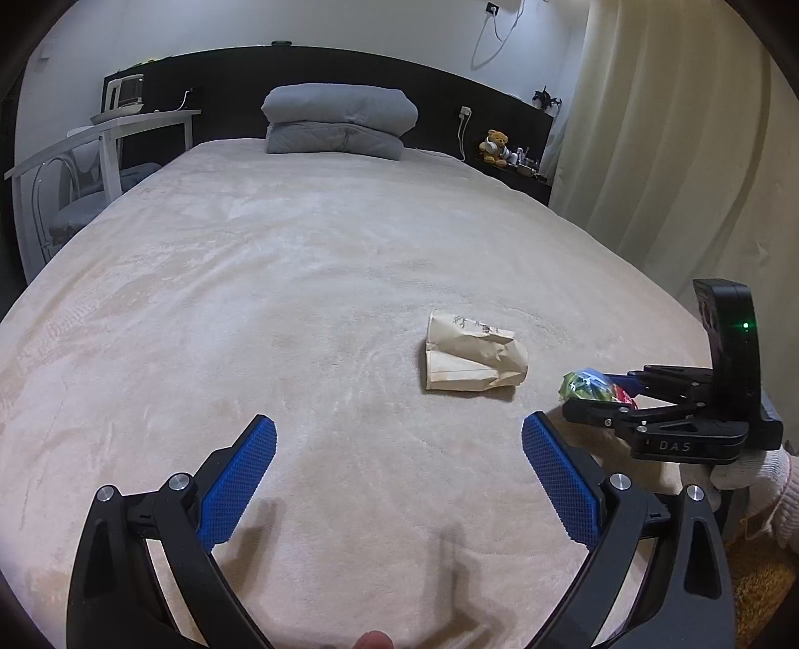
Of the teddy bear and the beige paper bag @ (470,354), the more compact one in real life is the beige paper bag.
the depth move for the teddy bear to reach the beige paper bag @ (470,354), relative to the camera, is closer
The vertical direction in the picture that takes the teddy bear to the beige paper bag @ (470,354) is down.
